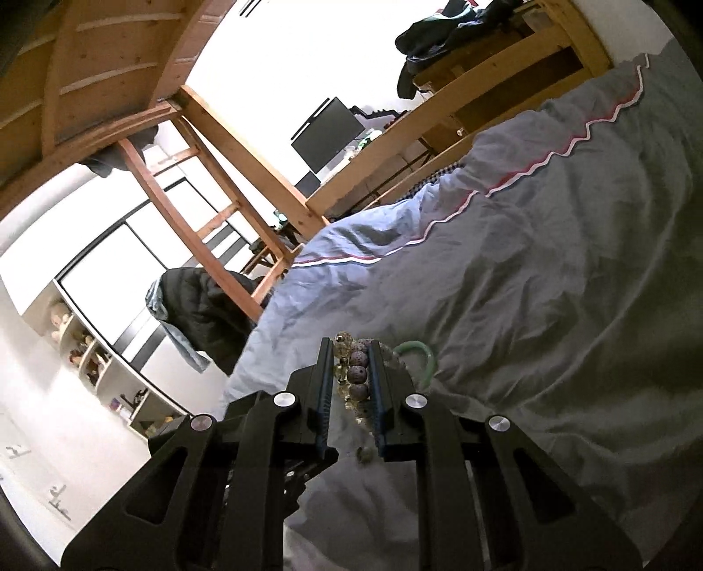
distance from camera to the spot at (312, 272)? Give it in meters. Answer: The depth is 0.600 meters.
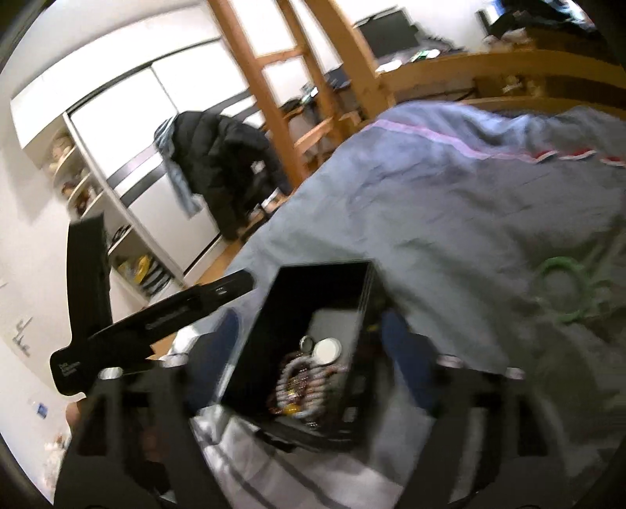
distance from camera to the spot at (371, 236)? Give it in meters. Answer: The depth is 0.325 meters.
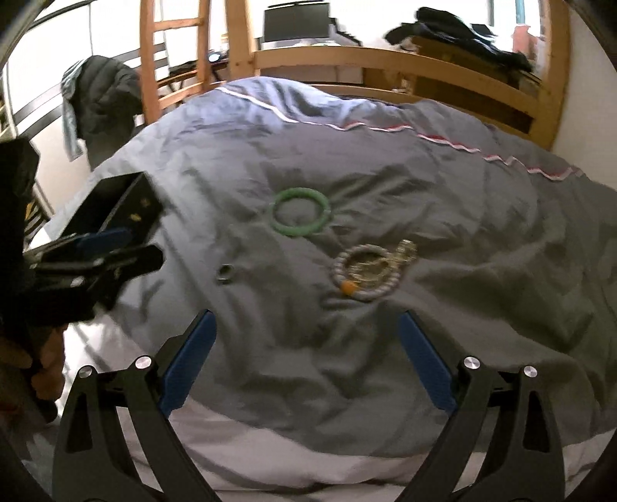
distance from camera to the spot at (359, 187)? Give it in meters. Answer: The depth is 0.286 meters.
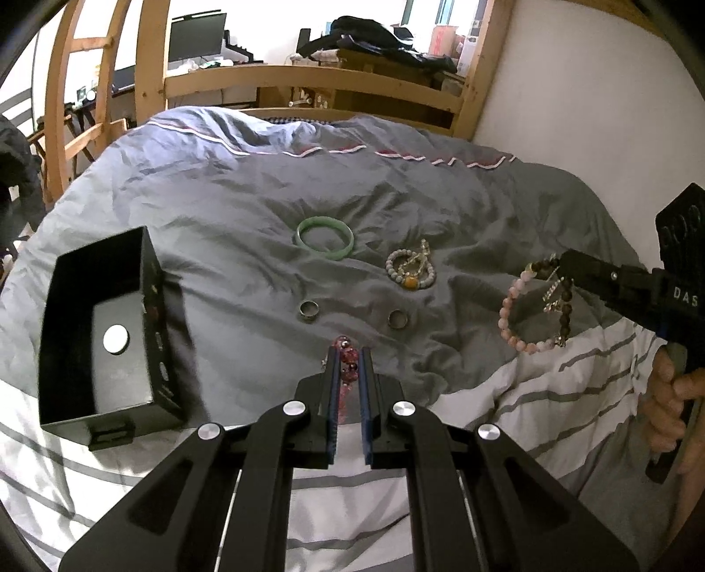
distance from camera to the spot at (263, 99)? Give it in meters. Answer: The depth is 1.293 meters.
